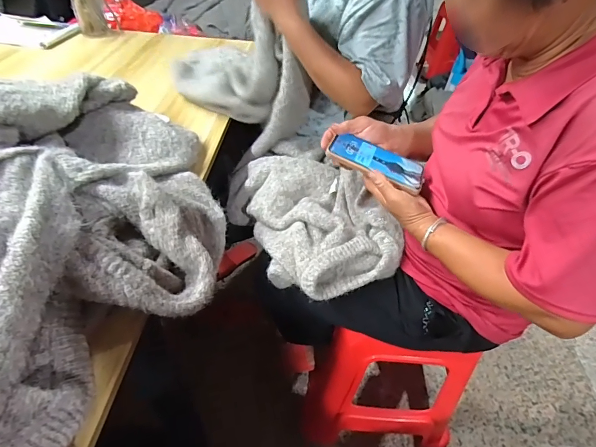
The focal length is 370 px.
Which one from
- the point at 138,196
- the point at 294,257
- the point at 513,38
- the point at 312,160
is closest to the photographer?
the point at 513,38

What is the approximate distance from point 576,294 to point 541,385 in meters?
0.95

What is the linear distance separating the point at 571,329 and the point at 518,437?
2.713 ft

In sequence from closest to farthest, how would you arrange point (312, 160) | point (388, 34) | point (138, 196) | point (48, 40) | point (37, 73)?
point (138, 196), point (388, 34), point (312, 160), point (37, 73), point (48, 40)

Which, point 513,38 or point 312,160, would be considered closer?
point 513,38

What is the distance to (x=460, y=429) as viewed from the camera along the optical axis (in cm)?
102.4

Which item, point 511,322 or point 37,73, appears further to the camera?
point 37,73

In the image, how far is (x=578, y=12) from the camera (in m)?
0.38

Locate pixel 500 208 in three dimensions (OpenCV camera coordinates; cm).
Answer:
(26.1, -2.0, 45.6)

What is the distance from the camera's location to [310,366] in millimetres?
960

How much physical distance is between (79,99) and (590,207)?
71.0 centimetres

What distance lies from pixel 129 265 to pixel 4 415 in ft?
0.59

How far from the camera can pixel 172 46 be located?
105.3cm

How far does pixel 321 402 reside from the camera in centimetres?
96.4

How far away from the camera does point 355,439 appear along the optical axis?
1004 millimetres

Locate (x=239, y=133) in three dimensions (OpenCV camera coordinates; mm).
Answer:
(-215, -337, 1384)

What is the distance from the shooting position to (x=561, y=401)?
1.07 m

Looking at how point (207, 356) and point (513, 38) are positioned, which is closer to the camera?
point (513, 38)

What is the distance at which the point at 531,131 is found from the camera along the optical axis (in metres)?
0.42

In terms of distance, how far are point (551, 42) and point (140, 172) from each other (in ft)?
1.86

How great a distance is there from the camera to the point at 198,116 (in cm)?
84.4

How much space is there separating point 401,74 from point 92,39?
937mm

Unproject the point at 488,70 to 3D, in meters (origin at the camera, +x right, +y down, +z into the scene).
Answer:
(0.269, -0.216, 0.504)
